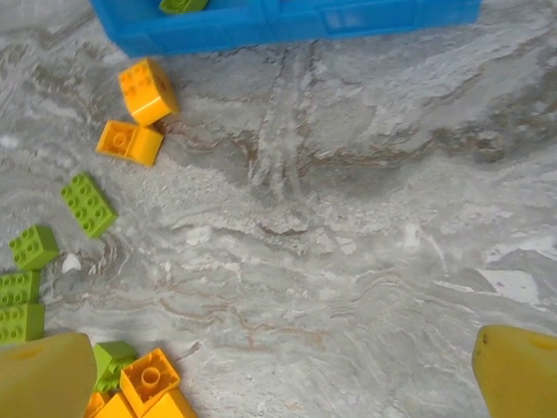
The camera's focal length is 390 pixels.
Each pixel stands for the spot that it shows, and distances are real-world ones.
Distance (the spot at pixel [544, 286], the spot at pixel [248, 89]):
27.3 cm.
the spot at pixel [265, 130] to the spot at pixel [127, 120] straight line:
15.0 cm.
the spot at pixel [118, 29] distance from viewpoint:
32.5 cm.
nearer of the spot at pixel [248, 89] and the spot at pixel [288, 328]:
The spot at pixel [288, 328].
